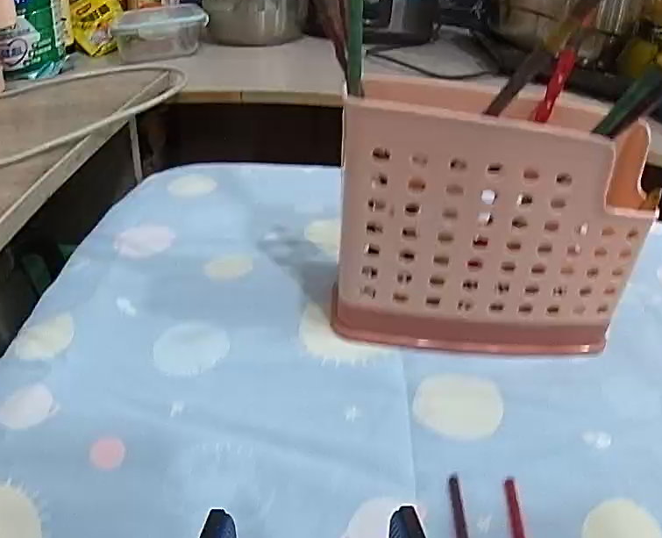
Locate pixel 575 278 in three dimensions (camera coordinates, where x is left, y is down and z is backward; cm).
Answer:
(-14.4, 0.1, -29.6)

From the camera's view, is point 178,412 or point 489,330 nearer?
point 178,412

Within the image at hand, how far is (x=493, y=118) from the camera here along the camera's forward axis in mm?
243

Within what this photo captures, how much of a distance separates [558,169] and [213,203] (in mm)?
301

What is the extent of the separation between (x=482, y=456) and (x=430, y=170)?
14.7 centimetres

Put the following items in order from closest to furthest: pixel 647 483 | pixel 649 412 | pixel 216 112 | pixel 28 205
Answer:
pixel 647 483 < pixel 649 412 < pixel 28 205 < pixel 216 112

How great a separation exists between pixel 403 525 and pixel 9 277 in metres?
0.543

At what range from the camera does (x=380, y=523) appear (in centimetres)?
22.5

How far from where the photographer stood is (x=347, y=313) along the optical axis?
0.323 m

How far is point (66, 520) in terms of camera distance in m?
0.214

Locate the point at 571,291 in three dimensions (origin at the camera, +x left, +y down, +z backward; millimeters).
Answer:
(-144, 9, -302)

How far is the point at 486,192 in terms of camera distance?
27.1 cm

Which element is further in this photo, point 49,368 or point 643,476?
point 49,368

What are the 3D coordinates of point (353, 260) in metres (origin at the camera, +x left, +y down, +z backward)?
(-0.013, -0.005, -0.302)

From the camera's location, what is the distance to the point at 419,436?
0.266 meters

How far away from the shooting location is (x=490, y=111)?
245 mm

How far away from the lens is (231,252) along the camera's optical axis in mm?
398

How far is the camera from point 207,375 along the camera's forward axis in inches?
11.66

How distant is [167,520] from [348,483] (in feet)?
0.290

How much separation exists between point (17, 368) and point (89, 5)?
810mm

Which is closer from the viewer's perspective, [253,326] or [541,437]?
[541,437]

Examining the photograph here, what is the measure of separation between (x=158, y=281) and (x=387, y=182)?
0.607 feet

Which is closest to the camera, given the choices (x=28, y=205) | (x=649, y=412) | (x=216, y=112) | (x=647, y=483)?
(x=647, y=483)
